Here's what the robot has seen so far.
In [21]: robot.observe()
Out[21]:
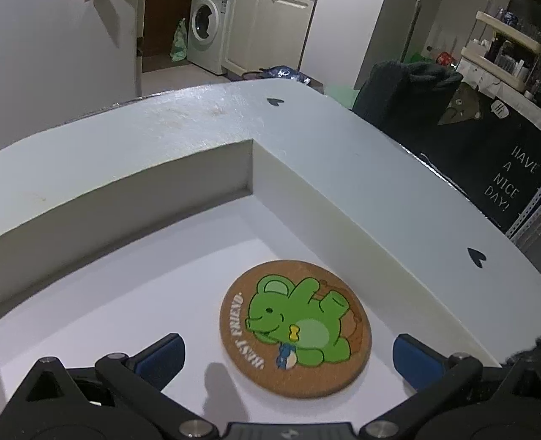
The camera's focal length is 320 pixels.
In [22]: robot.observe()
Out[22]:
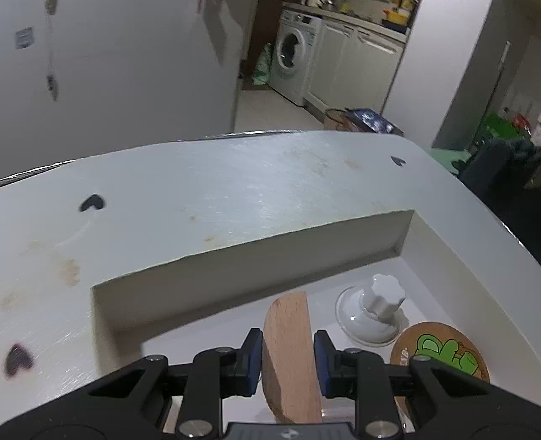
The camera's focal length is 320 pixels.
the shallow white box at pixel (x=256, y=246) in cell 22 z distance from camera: 211 mm
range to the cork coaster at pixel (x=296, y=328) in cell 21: 187 mm
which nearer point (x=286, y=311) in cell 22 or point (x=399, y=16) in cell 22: point (x=286, y=311) in cell 22
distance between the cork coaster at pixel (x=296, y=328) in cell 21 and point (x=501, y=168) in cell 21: 1388 mm
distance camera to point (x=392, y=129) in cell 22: 1646 mm
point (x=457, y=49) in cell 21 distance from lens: 1407 mm
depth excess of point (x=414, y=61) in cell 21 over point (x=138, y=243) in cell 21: 1302 mm
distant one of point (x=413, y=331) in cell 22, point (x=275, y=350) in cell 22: point (x=413, y=331) in cell 22
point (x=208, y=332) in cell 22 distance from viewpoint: 204 mm
